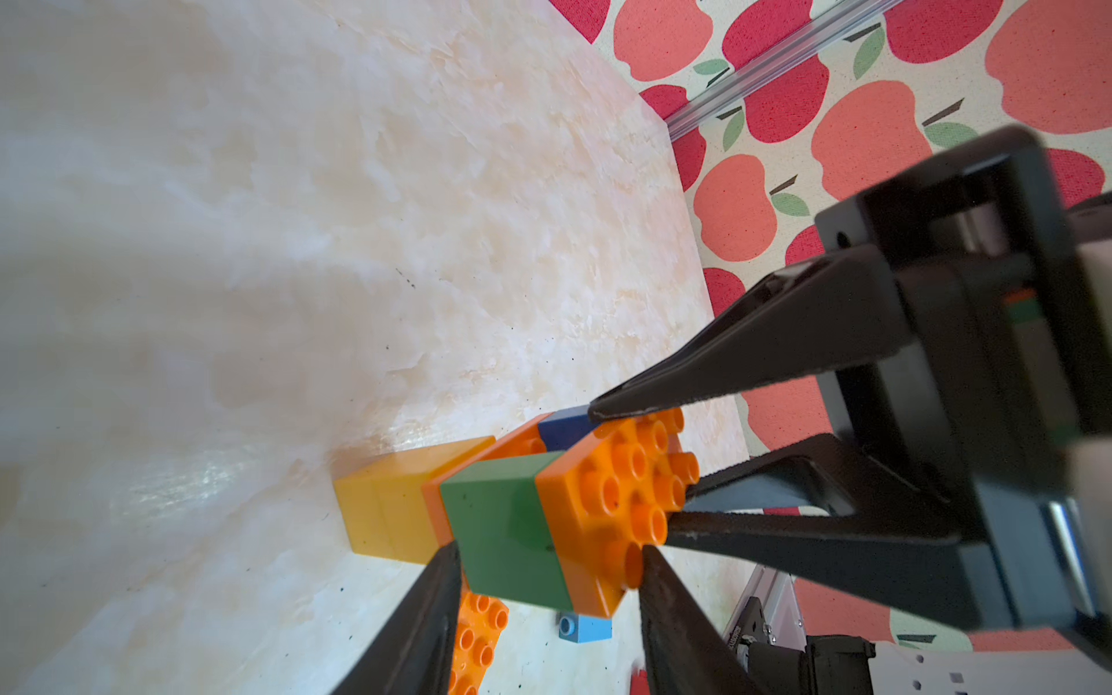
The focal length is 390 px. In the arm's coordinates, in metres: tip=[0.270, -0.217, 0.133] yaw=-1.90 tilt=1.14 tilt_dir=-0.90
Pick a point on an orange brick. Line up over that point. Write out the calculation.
Orange brick: at (611, 488)
Going straight down, the gripper lands at: (530, 558)
Error right in the picture ≈ 0.003 m
Error up in the picture ≈ 0.015 m
Picture right, in the arm's axes = (cos(yaw), sin(yaw)) = (cos(-1.90), sin(-1.90)) = (-0.323, -0.946)
Picture up, in the arm's axes = (-sin(yaw), cos(yaw)) = (0.946, -0.323)
Move = error right × picture right + error up × picture up = 0.003 × (-0.323, -0.946) + 0.015 × (0.946, -0.323) = (0.013, -0.008) m
Goal = tip + move = (0.270, -0.217) + (0.013, -0.008) = (0.283, -0.225) m
Distance to move = √(0.013² + (-0.008)²) = 0.015 m
Already lined up (within 0.02 m)? 0.015 < 0.02, so yes
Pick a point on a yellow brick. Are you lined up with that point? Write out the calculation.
Yellow brick: at (380, 498)
Going straight down, the gripper lands at: (530, 558)
Error right in the picture ≈ -0.002 m
Error up in the picture ≈ 0.016 m
Picture right, in the arm's axes = (cos(yaw), sin(yaw)) = (cos(-1.90), sin(-1.90)) = (-0.323, -0.946)
Picture up, in the arm's axes = (-sin(yaw), cos(yaw)) = (0.946, -0.323)
Move = error right × picture right + error up × picture up = -0.002 × (-0.323, -0.946) + 0.016 × (0.946, -0.323) = (0.016, -0.003) m
Goal = tip + move = (0.270, -0.217) + (0.016, -0.003) = (0.286, -0.220) m
Distance to move = √(0.016² + (-0.003)²) = 0.016 m
Lined up (within 0.02 m)? 0.016 < 0.02, so yes
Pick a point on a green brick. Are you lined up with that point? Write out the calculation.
Green brick: at (492, 500)
Going straight down, the gripper lands at: (530, 558)
Error right in the picture ≈ -0.009 m
Error up in the picture ≈ 0.013 m
Picture right, in the arm's axes = (cos(yaw), sin(yaw)) = (cos(-1.90), sin(-1.90)) = (-0.323, -0.946)
Picture up, in the arm's axes = (-sin(yaw), cos(yaw)) = (0.946, -0.323)
Move = error right × picture right + error up × picture up = -0.009 × (-0.323, -0.946) + 0.013 × (0.946, -0.323) = (0.015, 0.004) m
Goal = tip + move = (0.270, -0.217) + (0.015, 0.004) = (0.285, -0.213) m
Distance to move = √(0.015² + 0.004²) = 0.016 m
Lined up (within 0.02 m)? 0.016 < 0.02, so yes
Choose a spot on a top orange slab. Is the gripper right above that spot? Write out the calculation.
Top orange slab: at (523, 442)
Going straight down, the gripper lands at: (530, 558)
Error right in the picture ≈ 0.020 m
Error up in the picture ≈ 0.032 m
Picture right, in the arm's axes = (cos(yaw), sin(yaw)) = (cos(-1.90), sin(-1.90)) = (-0.323, -0.946)
Picture up, in the arm's axes = (-sin(yaw), cos(yaw)) = (0.946, -0.323)
Move = error right × picture right + error up × picture up = 0.020 × (-0.323, -0.946) + 0.032 × (0.946, -0.323) = (0.024, -0.029) m
Goal = tip + move = (0.270, -0.217) + (0.024, -0.029) = (0.294, -0.246) m
Distance to move = √(0.024² + (-0.029)²) = 0.038 m
Lined up (within 0.02 m)? 0.038 ≥ 0.02, so no
